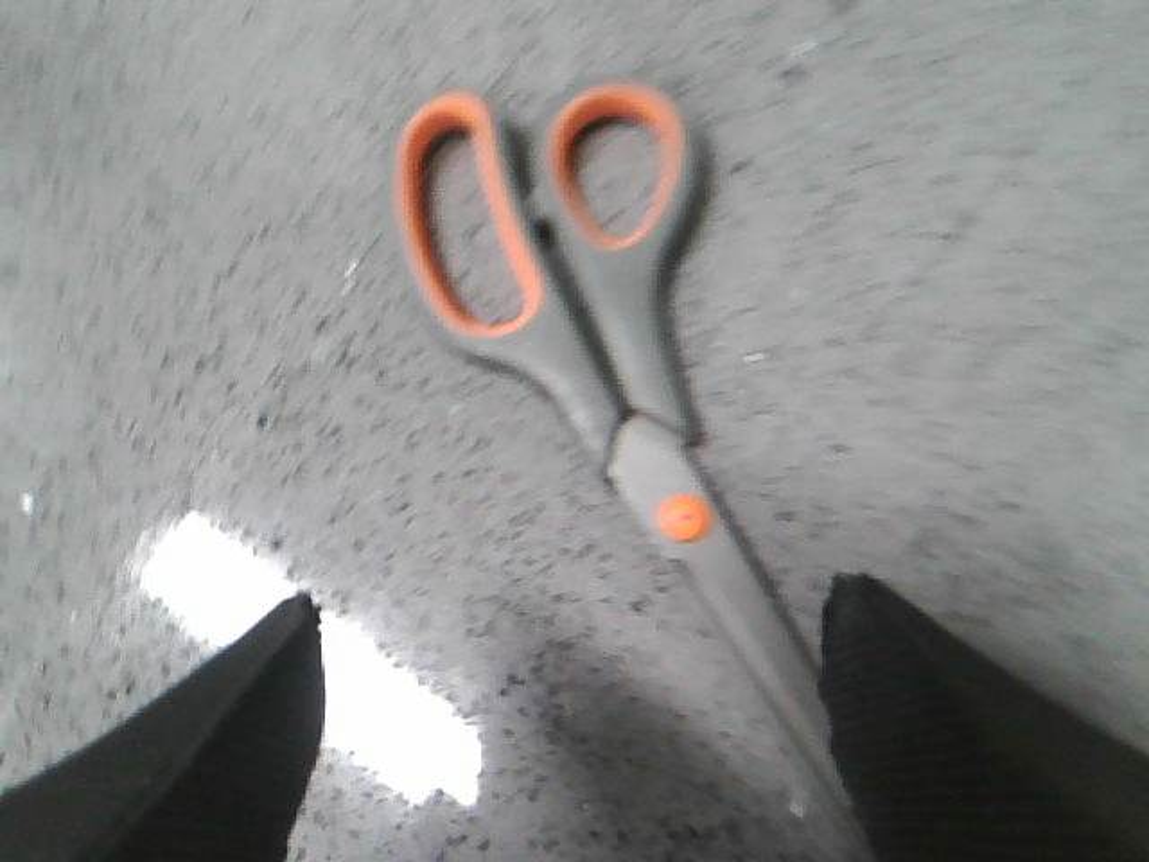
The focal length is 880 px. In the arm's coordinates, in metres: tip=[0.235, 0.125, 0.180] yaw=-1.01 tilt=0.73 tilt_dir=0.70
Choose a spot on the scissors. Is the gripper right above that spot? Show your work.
Scissors: pixel (587, 336)
Going straight down, the gripper lands at: (627, 682)
Error right in the image ≈ -0.005 m
Error up in the image ≈ 0.073 m
Image right, in the arm's axes = (cos(yaw), sin(yaw)) = (cos(-1.01), sin(-1.01)) = (0.532, -0.847)
Image up, in the arm's axes = (-sin(yaw), cos(yaw)) = (0.847, 0.532)
Move = error right × image right + error up × image up = -0.005 × (0.532, -0.847) + 0.073 × (0.847, 0.532) = (0.059, 0.043) m
Goal = tip + move = (0.235, 0.125) + (0.059, 0.043) = (0.294, 0.168) m
Distance to move = √(0.059² + 0.043²) = 0.073 m
Lined up (within 0.02 m)? 0.073 ≥ 0.02, so no
